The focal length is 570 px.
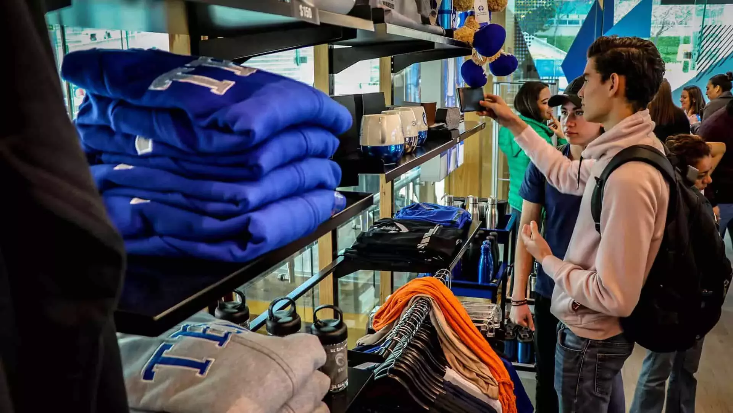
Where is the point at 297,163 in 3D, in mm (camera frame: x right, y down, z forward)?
(-109, -67, 900)

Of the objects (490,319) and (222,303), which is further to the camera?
(490,319)

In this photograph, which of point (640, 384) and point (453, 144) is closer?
point (453, 144)

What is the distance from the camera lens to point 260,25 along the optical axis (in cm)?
117

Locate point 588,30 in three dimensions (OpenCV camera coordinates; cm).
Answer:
(284, -225, 731)

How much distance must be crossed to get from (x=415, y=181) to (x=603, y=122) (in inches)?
90.4

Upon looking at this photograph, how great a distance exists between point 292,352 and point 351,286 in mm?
2556

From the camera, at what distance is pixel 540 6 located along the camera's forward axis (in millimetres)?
7250

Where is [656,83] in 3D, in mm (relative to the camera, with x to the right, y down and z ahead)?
(965, -407, 1896)

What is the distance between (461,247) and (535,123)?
2.20 meters

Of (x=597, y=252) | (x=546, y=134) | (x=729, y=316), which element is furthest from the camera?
(x=729, y=316)

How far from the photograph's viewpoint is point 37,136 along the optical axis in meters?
0.43

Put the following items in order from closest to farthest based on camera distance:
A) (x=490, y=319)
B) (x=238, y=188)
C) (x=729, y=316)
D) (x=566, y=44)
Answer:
(x=238, y=188) → (x=490, y=319) → (x=729, y=316) → (x=566, y=44)

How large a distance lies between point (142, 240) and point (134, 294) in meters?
0.14

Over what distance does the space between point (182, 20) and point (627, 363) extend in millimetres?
3793

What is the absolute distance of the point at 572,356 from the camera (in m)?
2.06

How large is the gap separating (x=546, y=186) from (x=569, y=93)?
0.59m

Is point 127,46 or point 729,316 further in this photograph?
point 729,316

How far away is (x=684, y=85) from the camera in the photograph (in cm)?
764

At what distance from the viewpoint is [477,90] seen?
2.24 metres

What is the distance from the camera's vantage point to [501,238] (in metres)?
3.52

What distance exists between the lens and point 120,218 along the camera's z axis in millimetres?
774

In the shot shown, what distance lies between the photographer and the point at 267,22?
113cm
